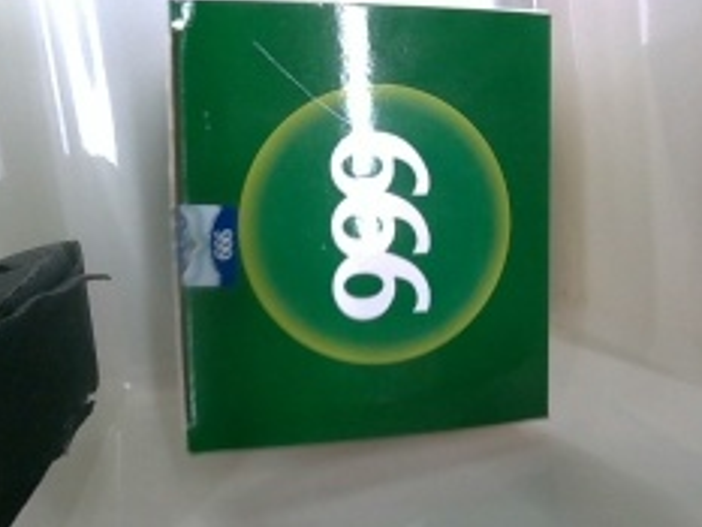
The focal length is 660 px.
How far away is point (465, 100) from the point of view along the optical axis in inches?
5.20

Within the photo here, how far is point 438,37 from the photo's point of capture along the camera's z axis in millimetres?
129

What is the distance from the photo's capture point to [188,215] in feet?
0.412

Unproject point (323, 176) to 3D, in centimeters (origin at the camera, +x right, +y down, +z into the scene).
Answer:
(-0.5, -1.7, 12.8)

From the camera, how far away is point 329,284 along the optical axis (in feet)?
0.431

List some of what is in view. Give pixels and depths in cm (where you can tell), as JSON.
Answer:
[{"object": "green box", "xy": [363, 239], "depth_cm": 13.1}, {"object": "tub floor", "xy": [564, 498]}]

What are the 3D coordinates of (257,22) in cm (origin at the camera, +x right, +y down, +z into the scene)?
(-1.8, -4.6, 12.2)

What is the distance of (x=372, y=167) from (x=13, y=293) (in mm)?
73

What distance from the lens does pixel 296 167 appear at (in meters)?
0.127

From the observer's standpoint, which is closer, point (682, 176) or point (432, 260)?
point (432, 260)

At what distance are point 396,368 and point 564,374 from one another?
0.113 meters

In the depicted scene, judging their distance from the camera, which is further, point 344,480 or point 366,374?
point 344,480

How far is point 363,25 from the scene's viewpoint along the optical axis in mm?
126

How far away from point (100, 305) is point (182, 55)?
0.102 meters

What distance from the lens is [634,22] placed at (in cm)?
21.7

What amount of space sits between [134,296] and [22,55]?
3.02 inches

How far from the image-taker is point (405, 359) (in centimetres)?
13.7

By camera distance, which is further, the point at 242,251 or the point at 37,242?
the point at 37,242
